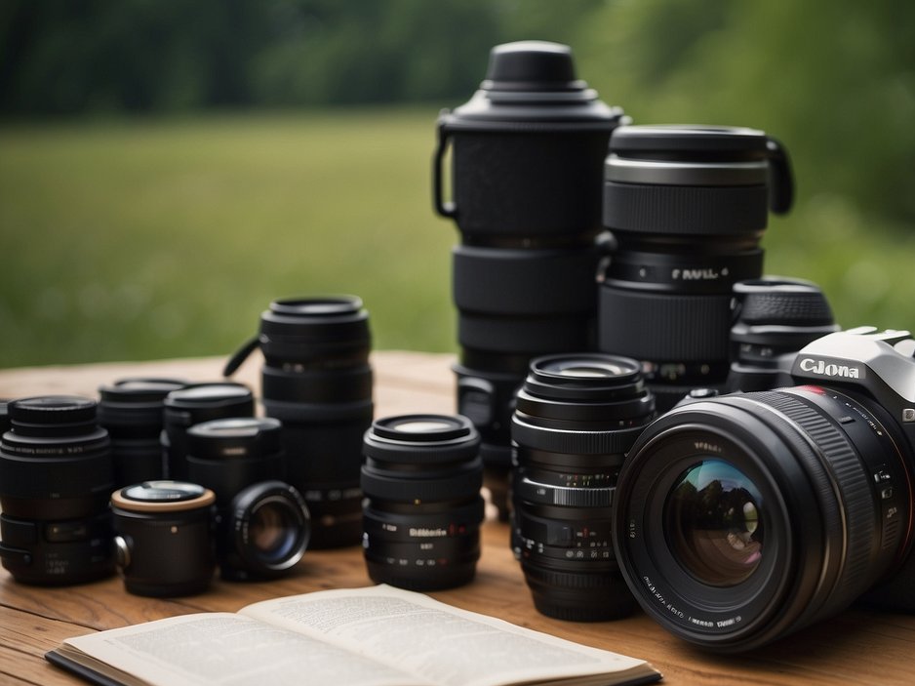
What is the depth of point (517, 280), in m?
1.143
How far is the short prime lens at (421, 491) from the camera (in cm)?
105.8
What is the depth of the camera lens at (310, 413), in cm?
111.7
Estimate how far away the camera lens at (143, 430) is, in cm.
110.2
